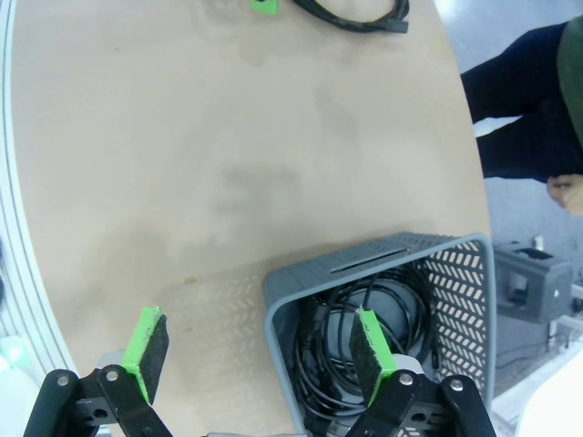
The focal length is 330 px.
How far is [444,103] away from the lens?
1.280 ft

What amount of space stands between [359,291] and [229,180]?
0.195 m

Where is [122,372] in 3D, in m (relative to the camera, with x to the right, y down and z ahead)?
(-0.049, 0.043, 0.082)

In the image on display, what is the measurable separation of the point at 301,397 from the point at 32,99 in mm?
481

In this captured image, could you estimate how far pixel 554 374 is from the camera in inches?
19.83

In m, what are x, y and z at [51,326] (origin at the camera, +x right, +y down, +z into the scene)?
(-0.298, 0.124, 0.324)

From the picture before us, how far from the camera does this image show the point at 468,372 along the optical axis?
1.104 feet

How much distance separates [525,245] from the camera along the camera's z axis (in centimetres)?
139.9

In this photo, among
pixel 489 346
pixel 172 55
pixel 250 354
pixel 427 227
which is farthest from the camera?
pixel 427 227

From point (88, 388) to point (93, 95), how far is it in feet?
1.150

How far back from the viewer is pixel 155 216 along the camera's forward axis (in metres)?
0.341

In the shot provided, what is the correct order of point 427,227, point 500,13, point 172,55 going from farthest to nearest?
1. point 500,13
2. point 427,227
3. point 172,55

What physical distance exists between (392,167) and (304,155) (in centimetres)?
10.9

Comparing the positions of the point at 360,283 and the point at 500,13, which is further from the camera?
the point at 500,13

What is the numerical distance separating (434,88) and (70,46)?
470mm

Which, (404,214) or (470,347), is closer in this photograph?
(470,347)

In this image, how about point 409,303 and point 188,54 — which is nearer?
point 188,54

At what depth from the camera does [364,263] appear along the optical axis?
0.304 metres

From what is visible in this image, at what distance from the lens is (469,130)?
1.314 feet

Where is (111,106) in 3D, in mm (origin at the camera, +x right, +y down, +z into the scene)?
(-202, -136, 320)

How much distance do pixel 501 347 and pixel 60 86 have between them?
206.2 cm

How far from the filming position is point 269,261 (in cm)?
36.8

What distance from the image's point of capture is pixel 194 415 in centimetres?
36.7
